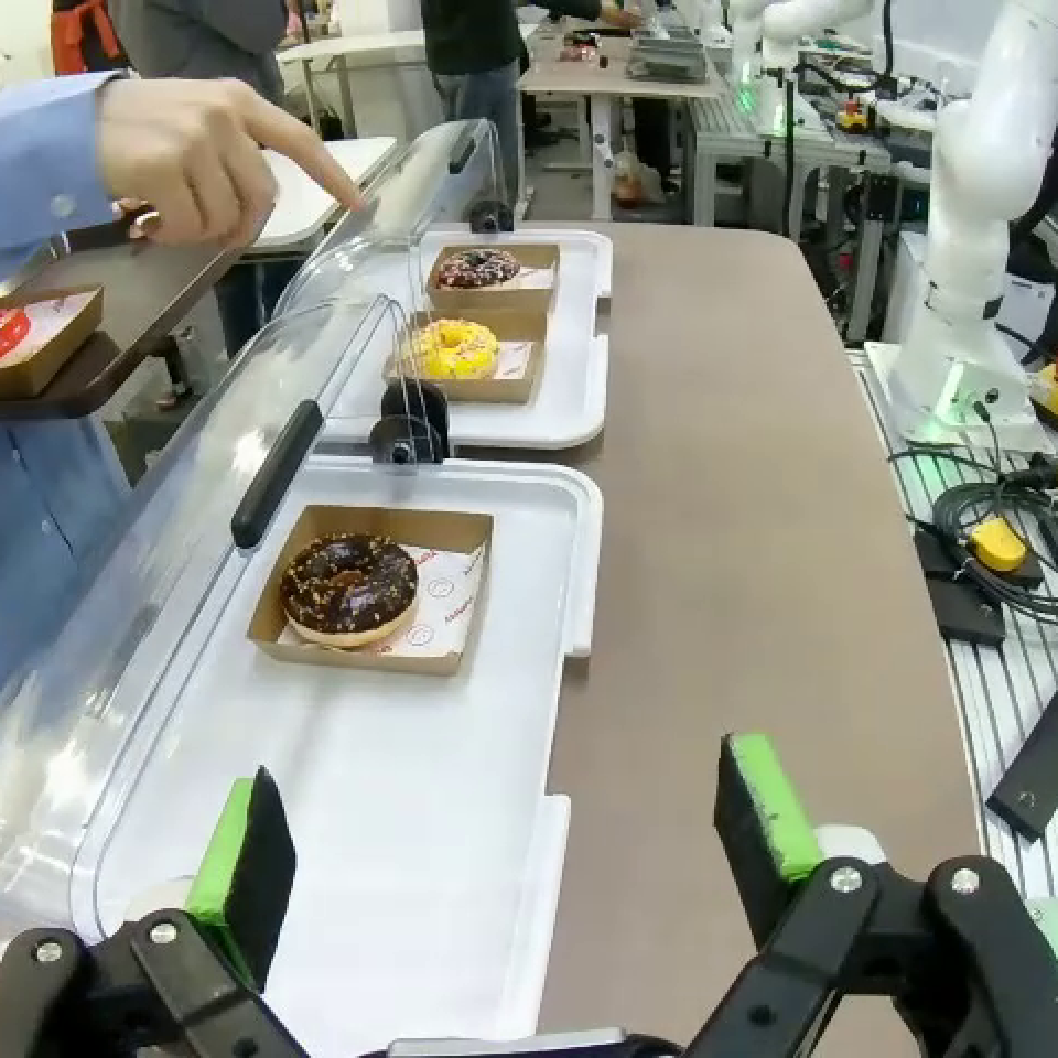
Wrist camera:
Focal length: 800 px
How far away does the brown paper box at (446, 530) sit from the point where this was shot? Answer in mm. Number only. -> 572
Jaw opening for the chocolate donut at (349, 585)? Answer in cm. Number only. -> 8.9
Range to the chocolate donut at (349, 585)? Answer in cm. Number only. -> 52.0
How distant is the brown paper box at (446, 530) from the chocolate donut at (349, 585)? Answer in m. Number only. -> 0.090
